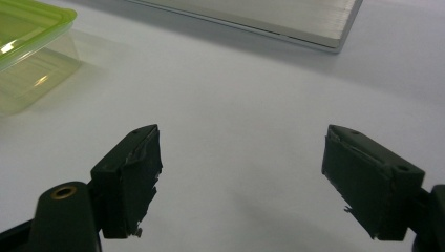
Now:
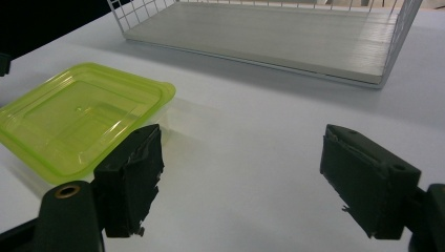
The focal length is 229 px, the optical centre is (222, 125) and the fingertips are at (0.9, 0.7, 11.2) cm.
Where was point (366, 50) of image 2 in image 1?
[328, 15]
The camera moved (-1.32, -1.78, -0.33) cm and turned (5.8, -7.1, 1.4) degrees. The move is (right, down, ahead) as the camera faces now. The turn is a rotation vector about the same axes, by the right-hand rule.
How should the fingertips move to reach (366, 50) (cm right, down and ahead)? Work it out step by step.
Same point in image 1: (328, 15)
Lens distortion: small
Without the rotation = (328, 15) rotated by (-5.8, 7.1, -1.4) degrees = (356, 33)
Disparity in y = 33 − 50 = -17 px
Pixels from centre = 33 − 125 = -92 px
Depth = (focal length × move down − pixels from centre × move ahead) ÷ disparity = (229 × (-1.78) − (-92) × (-0.33)) ÷ (-17) = (-407.62 − 30.36) ÷ (-17) = -437.98 ÷ (-17) = 25.8 cm
Right of the camera ≈ 16.5 cm
Down from the camera ≈ -8.5 cm
Offset = (right, down, depth) − fingertips = (16.5, -8.5, 25.8) − (0.9, 0.7, 11.2) = (15.6, -9.2, 14.6) cm
Would closing now pinch that exact spot? no
